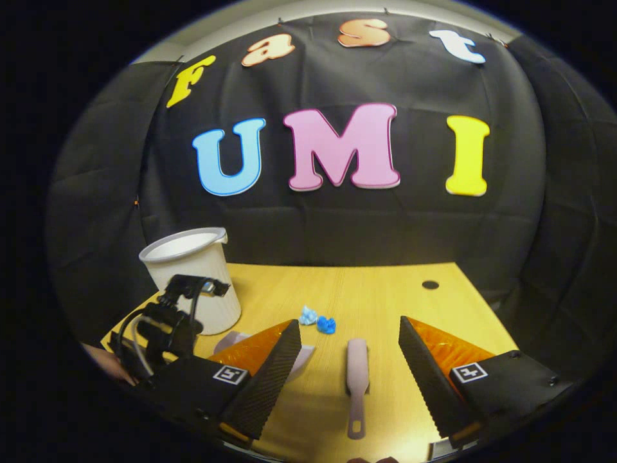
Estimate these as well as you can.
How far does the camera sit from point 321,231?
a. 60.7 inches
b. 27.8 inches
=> b.
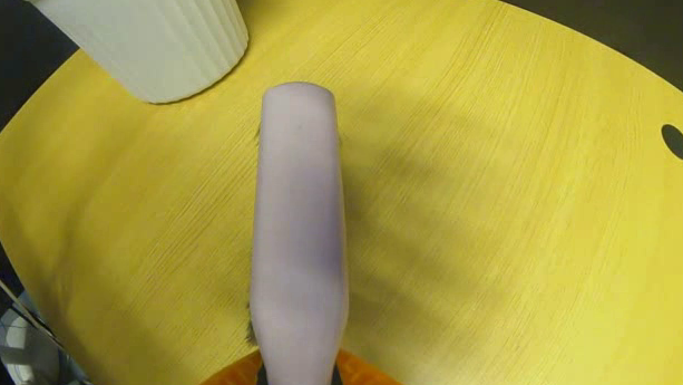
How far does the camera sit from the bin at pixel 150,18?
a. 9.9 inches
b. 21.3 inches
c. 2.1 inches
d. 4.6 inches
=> a.
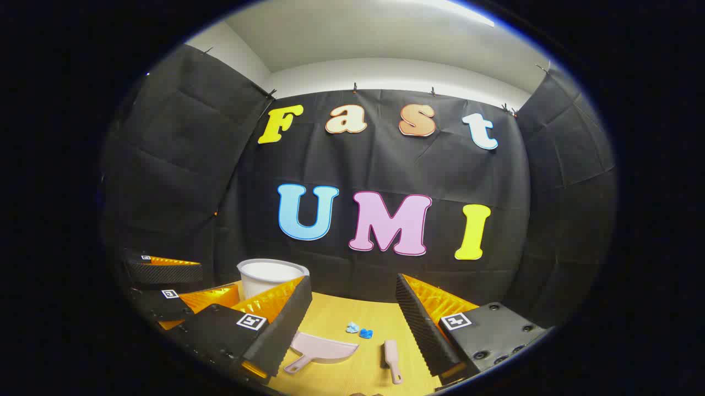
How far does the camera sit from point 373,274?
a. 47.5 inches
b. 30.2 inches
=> b.
